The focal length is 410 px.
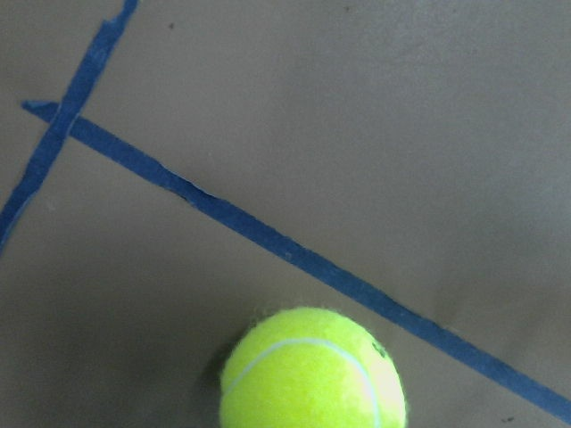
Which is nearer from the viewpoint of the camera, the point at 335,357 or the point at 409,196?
the point at 335,357

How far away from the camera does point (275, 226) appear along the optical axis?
0.183m

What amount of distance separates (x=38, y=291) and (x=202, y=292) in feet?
0.244

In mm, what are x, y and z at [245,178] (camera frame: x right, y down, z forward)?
(-18, -15, 181)

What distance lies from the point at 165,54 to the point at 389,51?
0.095m

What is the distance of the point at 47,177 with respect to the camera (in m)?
0.181

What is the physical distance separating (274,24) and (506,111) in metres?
0.106

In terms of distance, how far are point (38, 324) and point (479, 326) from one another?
0.202 meters

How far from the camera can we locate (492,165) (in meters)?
0.181

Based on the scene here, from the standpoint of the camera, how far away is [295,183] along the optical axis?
0.181m

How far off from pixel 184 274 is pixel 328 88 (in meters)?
0.104

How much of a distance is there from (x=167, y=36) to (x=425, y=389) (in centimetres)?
19.5

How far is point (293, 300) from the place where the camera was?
0.187m

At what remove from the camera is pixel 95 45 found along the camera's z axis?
17.5 centimetres

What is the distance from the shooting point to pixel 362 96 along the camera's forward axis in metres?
0.177

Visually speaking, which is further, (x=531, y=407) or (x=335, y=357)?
(x=531, y=407)

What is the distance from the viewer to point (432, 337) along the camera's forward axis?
0.620ft

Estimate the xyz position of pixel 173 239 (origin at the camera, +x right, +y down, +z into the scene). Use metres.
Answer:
(-0.050, 0.012, 0.184)

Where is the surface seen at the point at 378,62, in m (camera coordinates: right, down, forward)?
(0.039, -0.064, 0.176)

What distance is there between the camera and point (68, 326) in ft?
0.620

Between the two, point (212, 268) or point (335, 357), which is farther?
point (212, 268)
